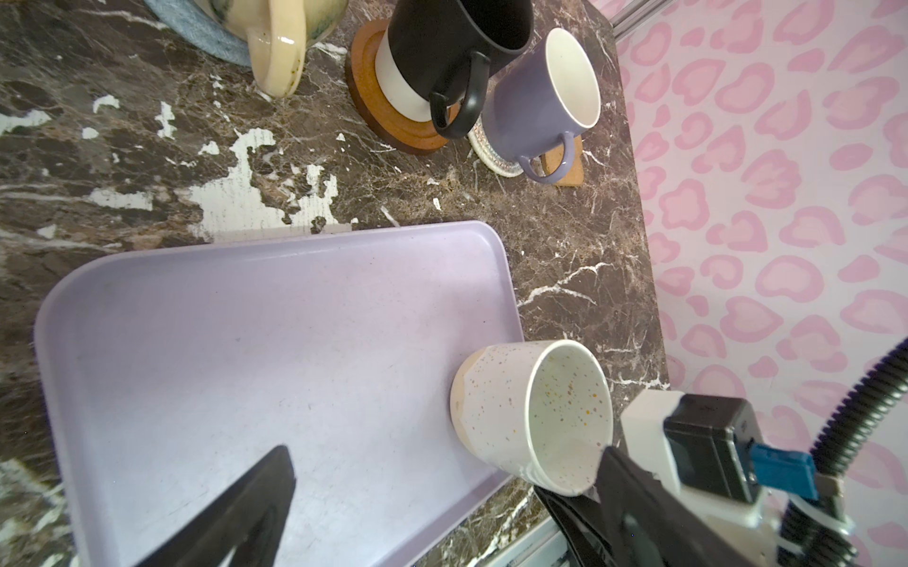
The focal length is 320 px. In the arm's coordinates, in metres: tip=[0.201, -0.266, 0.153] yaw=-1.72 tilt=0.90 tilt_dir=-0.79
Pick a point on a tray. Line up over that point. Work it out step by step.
Tray: at (246, 319)
Where the gripper would land: (304, 408)
Offset right in the picture ≈ -0.038 m
Offset up in the picture ≈ 0.052 m
Picture right, in the arm's axes = (cos(yaw), sin(yaw)) = (cos(-1.72), sin(-1.72)) = (-0.149, -0.989)
Picture up, in the arm's axes = (-sin(yaw), cos(yaw)) = (0.989, -0.149)
Move = offset right × picture right + offset up × picture up = -0.038 × (-0.149, -0.989) + 0.052 × (0.989, -0.149) = (0.057, 0.030) m
Goal = tip + move = (0.201, -0.266) + (0.057, 0.030) = (0.258, -0.236) m
Distance to move = √(0.057² + 0.030²) = 0.064 m
Lined up to begin with (within 0.02 m)? 0.064 ≥ 0.02, so no
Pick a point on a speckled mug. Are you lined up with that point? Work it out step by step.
Speckled mug: at (496, 417)
Where the gripper would land: (304, 408)
Offset right in the picture ≈ 0.101 m
Offset up in the picture ≈ -0.007 m
Picture right, in the arm's axes = (cos(yaw), sin(yaw)) = (cos(-1.72), sin(-1.72)) = (-0.149, -0.989)
Picture up, in the arm's axes = (-sin(yaw), cos(yaw)) = (0.989, -0.149)
Move = offset right × picture right + offset up × picture up = 0.101 × (-0.149, -0.989) + (-0.007) × (0.989, -0.149) = (-0.022, -0.099) m
Goal = tip + move = (0.201, -0.266) + (-0.022, -0.099) = (0.179, -0.365) m
Distance to move = √((-0.022)² + (-0.099)²) = 0.101 m
Lined up (within 0.02 m)? 0.101 ≥ 0.02, so no
